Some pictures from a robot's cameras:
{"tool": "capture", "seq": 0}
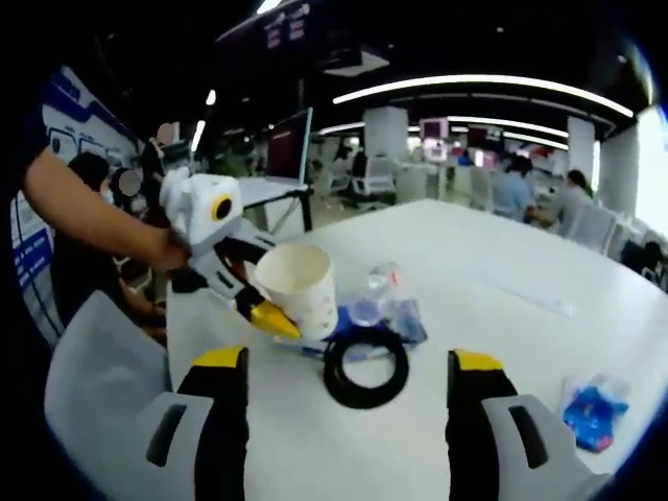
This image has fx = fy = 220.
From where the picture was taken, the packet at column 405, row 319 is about 30.3 centimetres away.
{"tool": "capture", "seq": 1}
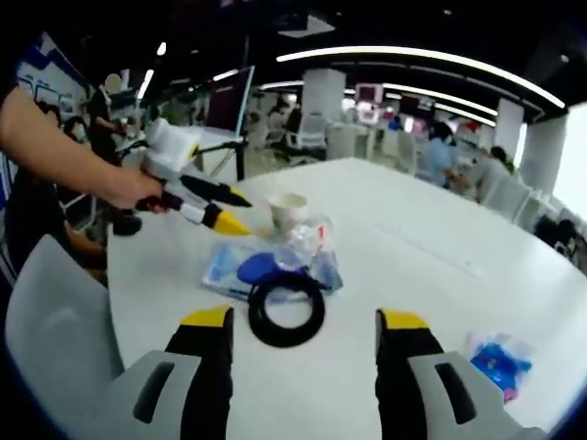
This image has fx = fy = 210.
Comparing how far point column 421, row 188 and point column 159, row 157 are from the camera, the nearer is point column 159, row 157.
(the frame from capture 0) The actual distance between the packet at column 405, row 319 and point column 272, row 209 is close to 177.2 centimetres.
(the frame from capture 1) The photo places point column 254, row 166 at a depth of 339.7 centimetres.
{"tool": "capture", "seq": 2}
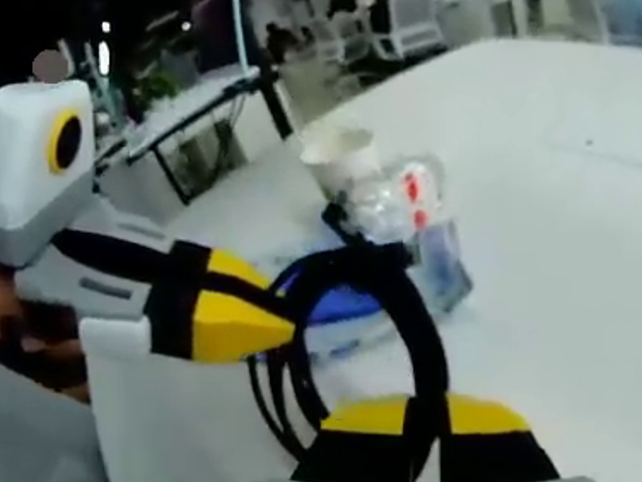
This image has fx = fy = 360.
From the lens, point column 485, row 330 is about 21.3 centimetres away.
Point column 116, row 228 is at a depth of 17.1 centimetres.
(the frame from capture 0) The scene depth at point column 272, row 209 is 185.0 centimetres.
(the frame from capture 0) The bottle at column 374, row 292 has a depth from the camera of 31.4 centimetres.
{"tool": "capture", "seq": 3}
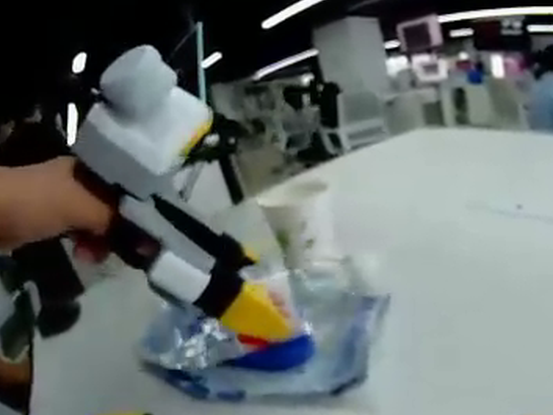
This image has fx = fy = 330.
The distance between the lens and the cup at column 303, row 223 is 31.6 centimetres.
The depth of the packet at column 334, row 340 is 22.2 centimetres.
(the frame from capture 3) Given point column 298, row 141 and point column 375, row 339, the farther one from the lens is point column 298, row 141.
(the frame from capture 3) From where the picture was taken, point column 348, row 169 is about 70.5 centimetres away.
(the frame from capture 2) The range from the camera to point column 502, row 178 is 32.8 centimetres.
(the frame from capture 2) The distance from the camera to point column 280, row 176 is 53.4 centimetres.
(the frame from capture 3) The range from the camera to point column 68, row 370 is 30.0 centimetres.
